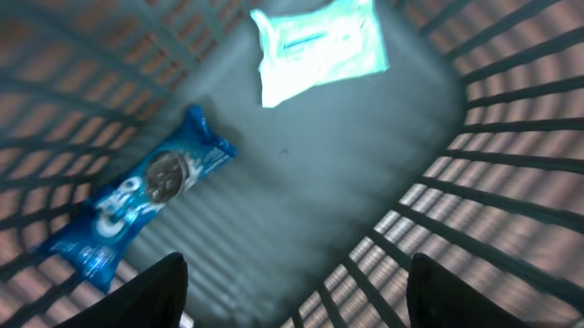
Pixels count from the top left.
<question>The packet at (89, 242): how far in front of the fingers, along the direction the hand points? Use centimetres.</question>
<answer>about 11.7 cm</answer>
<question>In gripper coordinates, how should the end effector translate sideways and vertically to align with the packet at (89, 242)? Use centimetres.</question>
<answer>left by 16.7 cm, down by 9.2 cm</answer>
